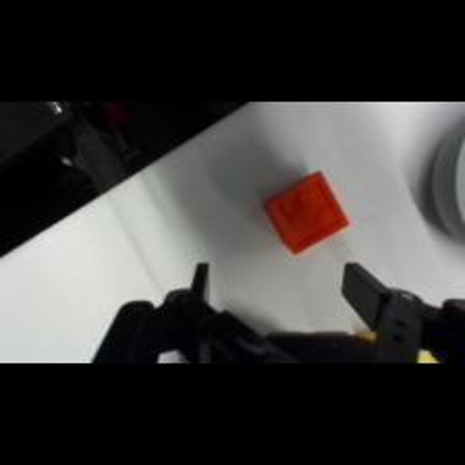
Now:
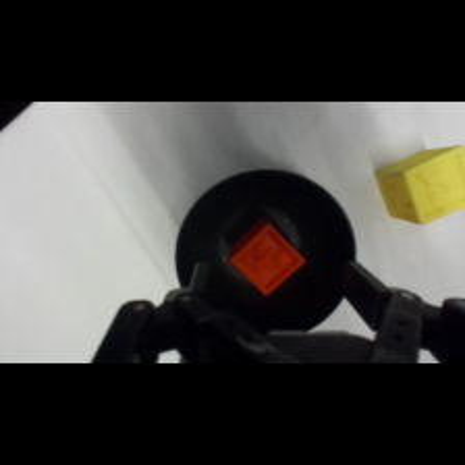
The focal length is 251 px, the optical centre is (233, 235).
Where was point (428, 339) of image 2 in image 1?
on the gripper
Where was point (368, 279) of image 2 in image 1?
on the gripper
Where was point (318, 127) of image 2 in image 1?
[303, 289]
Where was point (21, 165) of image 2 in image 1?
[11, 292]
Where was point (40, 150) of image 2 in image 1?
[31, 281]
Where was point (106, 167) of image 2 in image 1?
[93, 303]
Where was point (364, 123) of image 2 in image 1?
hidden
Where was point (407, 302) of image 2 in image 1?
on the gripper
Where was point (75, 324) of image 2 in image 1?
out of view
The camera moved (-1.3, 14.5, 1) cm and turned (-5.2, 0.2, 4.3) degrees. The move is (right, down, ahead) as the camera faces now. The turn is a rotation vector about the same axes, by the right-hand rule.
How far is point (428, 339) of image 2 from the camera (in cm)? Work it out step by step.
Same point in image 1: it moves with the camera, so can't triangulate
Estimated depth ≈ 10.7 cm
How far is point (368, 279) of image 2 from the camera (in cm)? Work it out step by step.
Same point in image 1: it moves with the camera, so can't triangulate
Estimated depth ≈ 12.8 cm
